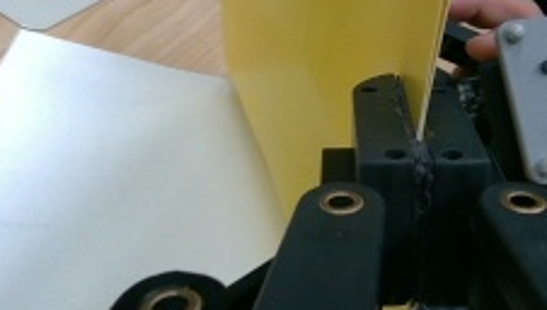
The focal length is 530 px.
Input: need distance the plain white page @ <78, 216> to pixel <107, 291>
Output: 3.6 centimetres
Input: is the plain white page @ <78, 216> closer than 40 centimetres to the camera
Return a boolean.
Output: true
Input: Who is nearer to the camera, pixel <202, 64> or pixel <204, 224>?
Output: pixel <204, 224>
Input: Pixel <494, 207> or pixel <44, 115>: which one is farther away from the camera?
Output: pixel <44, 115>
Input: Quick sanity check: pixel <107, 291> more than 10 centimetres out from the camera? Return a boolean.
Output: true
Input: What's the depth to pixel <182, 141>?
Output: 28.5 centimetres
